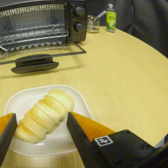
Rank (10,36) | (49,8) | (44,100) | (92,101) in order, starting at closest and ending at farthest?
1. (44,100)
2. (92,101)
3. (49,8)
4. (10,36)

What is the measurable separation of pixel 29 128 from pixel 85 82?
0.507 feet

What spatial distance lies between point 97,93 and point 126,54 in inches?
10.01

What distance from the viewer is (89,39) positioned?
42.8cm

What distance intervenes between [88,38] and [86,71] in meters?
0.265

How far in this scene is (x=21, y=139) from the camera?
0.112 meters

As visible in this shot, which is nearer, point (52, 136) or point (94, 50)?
point (52, 136)

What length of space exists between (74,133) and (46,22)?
51.7 cm

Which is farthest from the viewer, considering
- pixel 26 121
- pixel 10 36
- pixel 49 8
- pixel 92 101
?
pixel 10 36

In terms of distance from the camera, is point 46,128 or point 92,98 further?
point 92,98

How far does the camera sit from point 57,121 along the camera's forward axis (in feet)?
0.443

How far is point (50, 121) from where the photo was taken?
0.126 m

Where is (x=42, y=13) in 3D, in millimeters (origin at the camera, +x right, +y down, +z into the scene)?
(-160, -374, 364)

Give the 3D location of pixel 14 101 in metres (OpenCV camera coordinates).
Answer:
(-0.119, 0.041, 0.159)

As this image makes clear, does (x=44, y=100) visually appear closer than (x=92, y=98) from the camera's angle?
Yes

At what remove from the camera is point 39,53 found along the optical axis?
0.287 m

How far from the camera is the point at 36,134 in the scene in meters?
0.113

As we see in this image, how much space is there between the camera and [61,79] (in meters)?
0.225

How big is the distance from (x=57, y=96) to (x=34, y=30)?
38.3 centimetres

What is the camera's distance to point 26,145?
0.368 feet

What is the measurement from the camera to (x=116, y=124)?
0.170m

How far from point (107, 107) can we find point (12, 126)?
0.158 metres

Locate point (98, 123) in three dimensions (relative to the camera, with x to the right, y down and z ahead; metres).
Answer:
(0.022, 0.055, 0.123)
